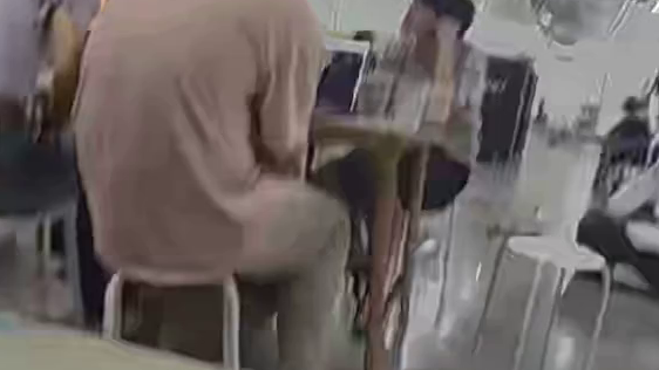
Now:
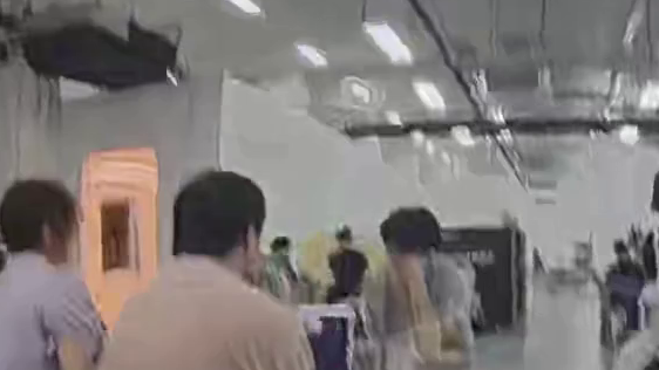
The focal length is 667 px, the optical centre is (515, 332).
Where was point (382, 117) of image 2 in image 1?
out of view
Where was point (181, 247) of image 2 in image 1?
out of view
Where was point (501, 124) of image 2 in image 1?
out of view
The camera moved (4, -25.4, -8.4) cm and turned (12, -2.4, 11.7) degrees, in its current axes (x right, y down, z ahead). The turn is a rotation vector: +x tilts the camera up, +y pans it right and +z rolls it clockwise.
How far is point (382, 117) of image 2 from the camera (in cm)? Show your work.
Match in image 1: out of view, so can't triangulate
Depth ≈ 762.8 cm
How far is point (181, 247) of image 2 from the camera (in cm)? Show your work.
Match in image 1: out of view, so can't triangulate
Depth ≈ 129.7 cm
